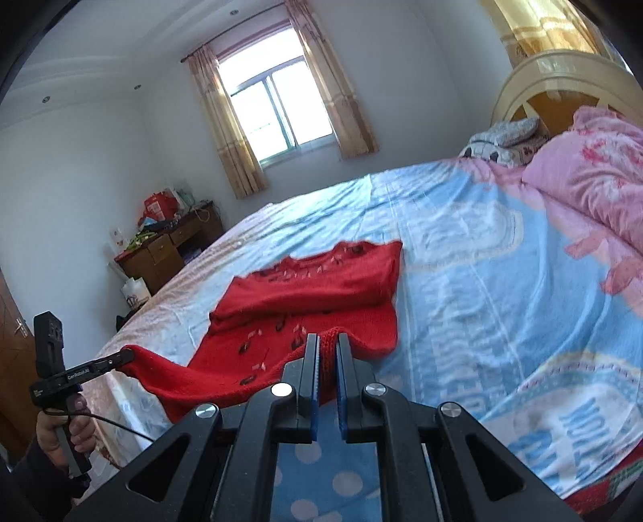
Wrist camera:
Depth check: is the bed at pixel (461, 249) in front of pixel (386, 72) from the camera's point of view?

Yes.

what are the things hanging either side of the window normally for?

They're curtains, used to block light and give privacy.

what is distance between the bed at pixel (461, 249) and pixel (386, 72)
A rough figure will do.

2.1 m.

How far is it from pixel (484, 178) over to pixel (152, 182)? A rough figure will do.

3.0 m.

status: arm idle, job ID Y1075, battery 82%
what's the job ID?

The job ID is Y1075.

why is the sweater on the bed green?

it's not green, it's red

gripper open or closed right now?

slightly open, jaws apart

